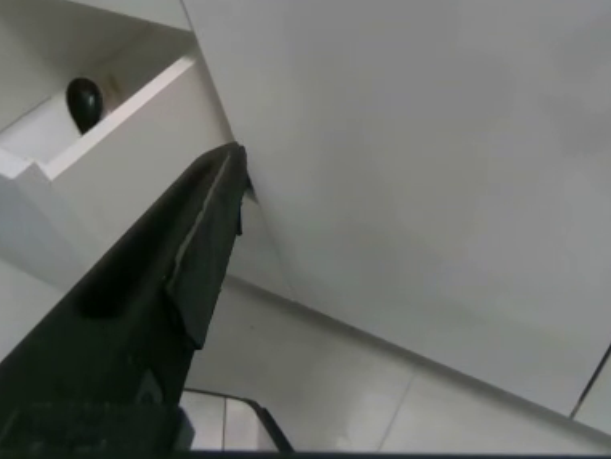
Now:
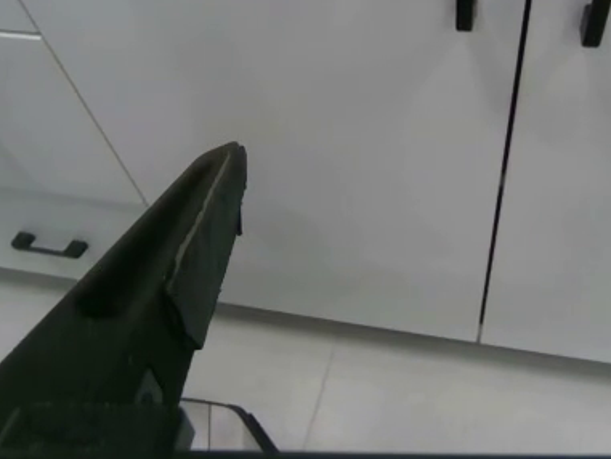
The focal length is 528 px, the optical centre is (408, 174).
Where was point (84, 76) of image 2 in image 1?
[236, 79]
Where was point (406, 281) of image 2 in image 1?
[509, 339]
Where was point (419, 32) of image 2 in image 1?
[605, 103]
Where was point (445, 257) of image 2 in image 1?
[559, 327]
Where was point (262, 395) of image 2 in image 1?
[334, 408]
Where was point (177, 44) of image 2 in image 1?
[335, 66]
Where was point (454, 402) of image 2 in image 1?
out of view
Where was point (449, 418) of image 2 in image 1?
out of view
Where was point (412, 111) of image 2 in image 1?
[571, 180]
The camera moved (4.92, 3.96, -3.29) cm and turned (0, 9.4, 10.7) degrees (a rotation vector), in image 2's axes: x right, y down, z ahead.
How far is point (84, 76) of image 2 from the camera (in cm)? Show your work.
Match in image 1: (236, 79)
Lens distortion: small
Corrected for the turn = (236, 79) rotated by (0, -9.4, -10.7) degrees = (118, 117)
Parallax in y = 117 − 76 = 41 px
Pixels from centre = 117 − 174 = -57 px
Depth = (focal length × move down − pixels from centre × move ahead) / parallax = (528 × 3.96 − (-57) × (-3.29)) / 41 = (2090.88 − 187.53) / 41 = 1903.35 / 41 = 46.4 cm
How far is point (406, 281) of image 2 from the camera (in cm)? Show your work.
Match in image 1: (509, 339)
Lens distortion: small
Corrected for the turn = (509, 339) rotated by (0, -9.4, -10.7) degrees = (450, 322)
Parallax in x = 450 − 406 = 44 px
Pixels from centre = 450 − 408 = 42 px
Depth = (focal length × move right − pixels from centre × move ahead) / parallax = (528 × 4.92 − 42 × (-3.29)) / 44 = (2597.76 − (-138.18)) / 44 = 2735.94 / 44 = 62.2 cm
